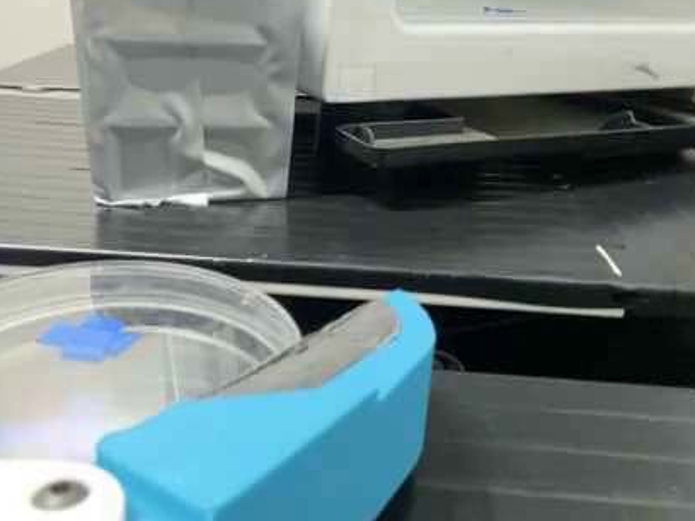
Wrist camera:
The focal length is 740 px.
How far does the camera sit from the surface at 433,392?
0.190 meters.
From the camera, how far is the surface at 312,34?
0.334 meters.
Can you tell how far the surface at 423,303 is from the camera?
0.277 meters.
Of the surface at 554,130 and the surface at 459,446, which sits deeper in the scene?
The surface at 554,130.
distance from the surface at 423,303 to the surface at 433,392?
0.089 meters.
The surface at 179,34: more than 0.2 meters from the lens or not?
Yes.
